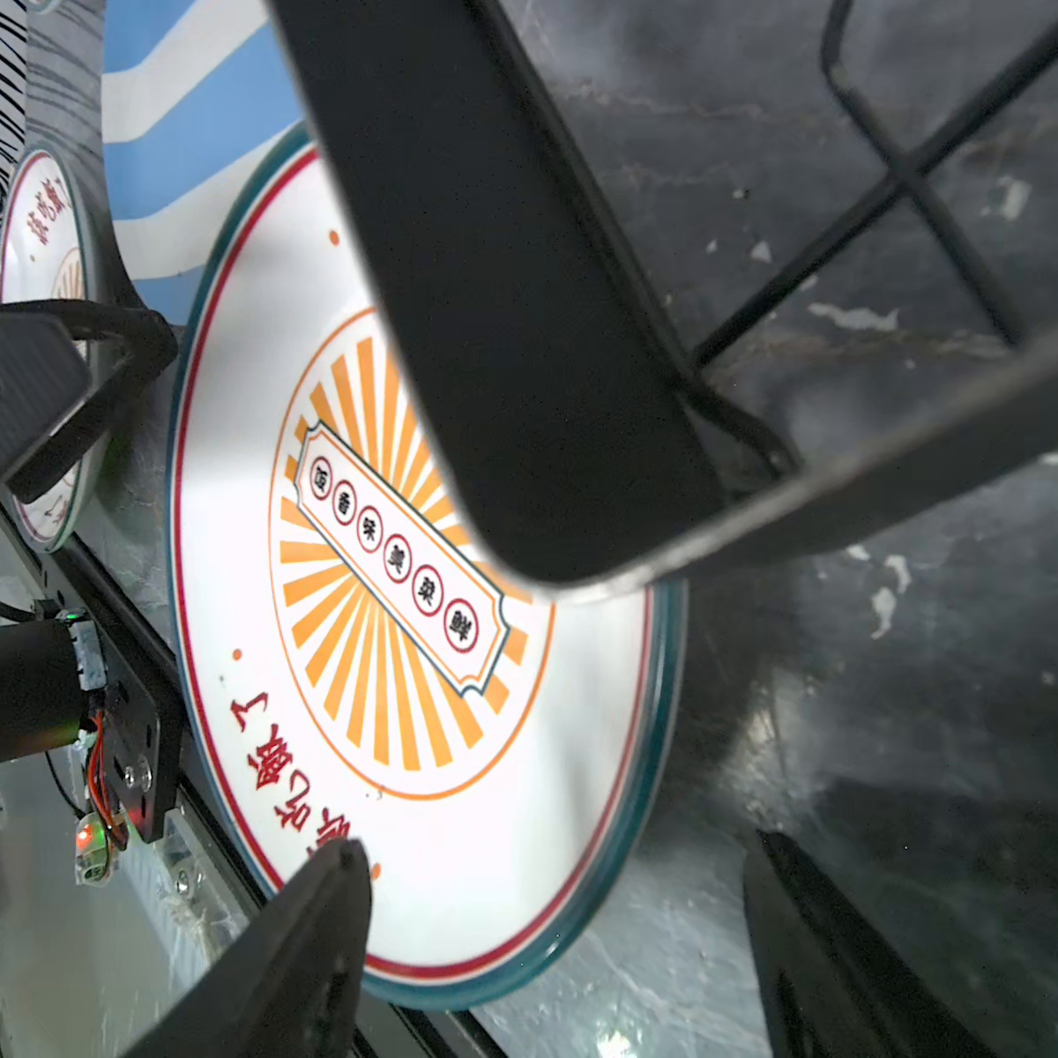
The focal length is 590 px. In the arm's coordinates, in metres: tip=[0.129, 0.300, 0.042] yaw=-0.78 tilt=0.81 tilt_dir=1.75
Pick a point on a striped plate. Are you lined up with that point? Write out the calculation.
Striped plate: pixel (199, 97)
Where the gripper would land, going straight down: (588, 834)
Gap right in the picture: about -0.198 m
Gap up in the picture: about 0.203 m
Picture right, in the arm's axes = (cos(yaw), sin(yaw)) = (cos(-0.78), sin(-0.78)) = (0.711, -0.703)
Picture up, in the arm's axes = (-sin(yaw), cos(yaw)) = (0.703, 0.711)
Move = gap right * picture right + gap up * picture up = -0.198 * (0.711, -0.703) + 0.203 * (0.703, 0.711) = (0.002, 0.284) m
Goal = tip + move = (0.129, 0.300) + (0.002, 0.284) = (0.131, 0.584) m
Distance to move = sqrt(0.002^2 + 0.284^2) = 0.284 m
Lined up (within 0.02 m)? 0.284 >= 0.02, so no
